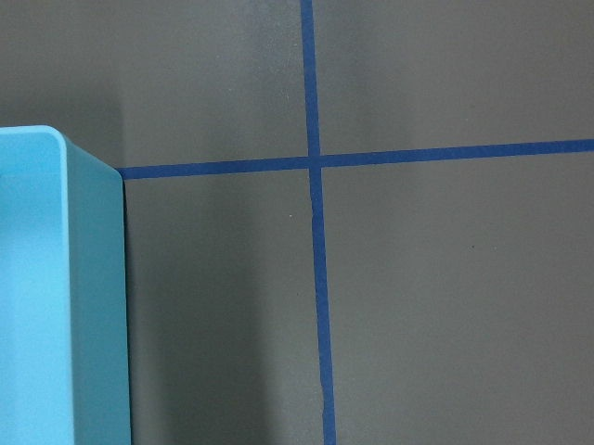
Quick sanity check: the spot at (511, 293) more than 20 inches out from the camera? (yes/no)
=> no
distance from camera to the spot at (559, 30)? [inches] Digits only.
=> 14.4
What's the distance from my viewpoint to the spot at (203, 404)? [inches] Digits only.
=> 14.2
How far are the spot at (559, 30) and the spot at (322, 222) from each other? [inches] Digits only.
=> 10.4
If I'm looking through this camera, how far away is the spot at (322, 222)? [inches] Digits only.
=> 14.4
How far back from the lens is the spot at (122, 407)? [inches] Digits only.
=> 13.3
